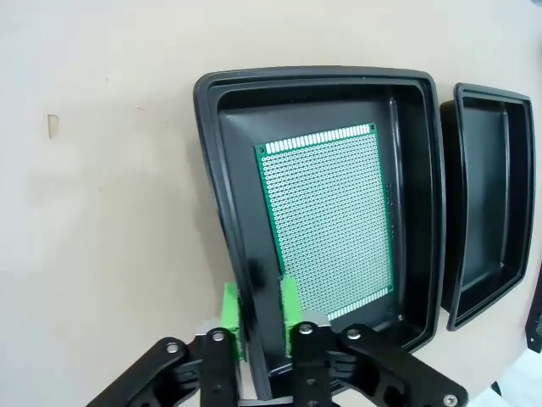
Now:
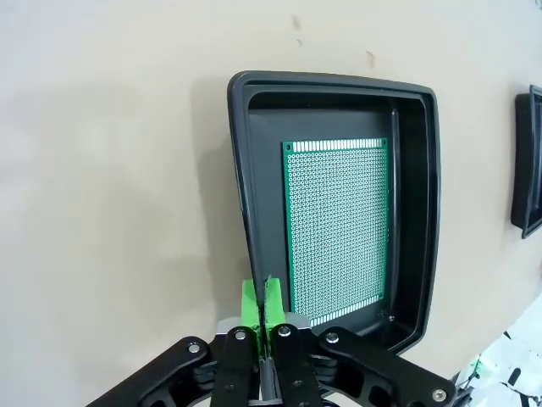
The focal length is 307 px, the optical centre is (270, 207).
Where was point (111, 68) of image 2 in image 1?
out of view
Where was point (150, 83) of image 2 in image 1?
out of view
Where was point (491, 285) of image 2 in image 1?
hidden
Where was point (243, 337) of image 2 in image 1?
on the gripper
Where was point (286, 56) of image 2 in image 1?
out of view
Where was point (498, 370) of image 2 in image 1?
out of view
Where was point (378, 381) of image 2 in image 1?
on the gripper
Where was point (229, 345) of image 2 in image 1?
on the gripper
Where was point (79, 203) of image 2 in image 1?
out of view
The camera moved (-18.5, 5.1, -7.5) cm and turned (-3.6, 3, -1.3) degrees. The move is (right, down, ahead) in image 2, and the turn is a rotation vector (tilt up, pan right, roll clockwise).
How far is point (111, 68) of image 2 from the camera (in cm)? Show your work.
In image 1: out of view, so can't triangulate
Depth by eye: about 13.3 cm
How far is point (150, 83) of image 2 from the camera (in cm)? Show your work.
In image 1: out of view, so can't triangulate
Depth by eye: about 14.3 cm
